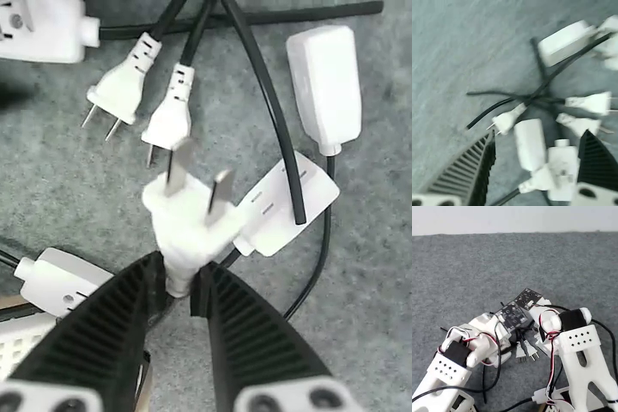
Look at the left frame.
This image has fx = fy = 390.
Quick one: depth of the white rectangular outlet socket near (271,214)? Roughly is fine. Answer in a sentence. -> The depth is 196 millimetres.
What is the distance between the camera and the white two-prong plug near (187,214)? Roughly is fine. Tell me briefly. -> Around 107 millimetres.
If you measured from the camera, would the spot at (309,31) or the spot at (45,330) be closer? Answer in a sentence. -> The spot at (309,31) is in front.
